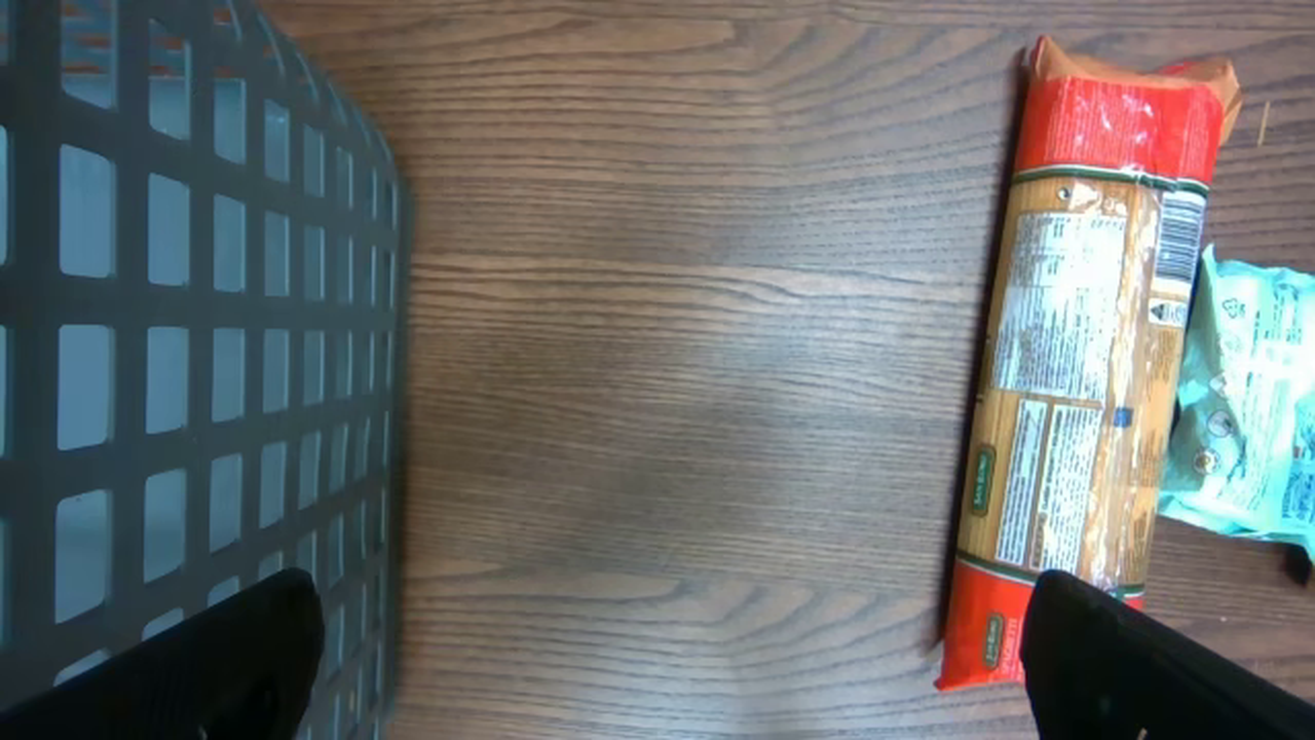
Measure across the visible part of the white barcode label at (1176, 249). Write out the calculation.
Actual span ≈ 4.4 cm
Endpoints: (1170, 291), (1186, 191)
Apparent span = sqrt((1186 - 1170)^2 + (291 - 191)^2) = 101 px
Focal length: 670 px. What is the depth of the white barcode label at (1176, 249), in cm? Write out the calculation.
Distance from the camera = focal length * actual span / apparent span = 670 * 4.4 / 101 = 29.2 cm
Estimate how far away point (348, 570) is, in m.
0.296
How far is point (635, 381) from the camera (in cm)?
34.9
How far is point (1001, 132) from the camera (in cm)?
32.7
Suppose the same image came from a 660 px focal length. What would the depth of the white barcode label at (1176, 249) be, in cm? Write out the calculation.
Distance from the camera = focal length * actual span / apparent span = 660 * 4.4 / 101 = 28.8 cm
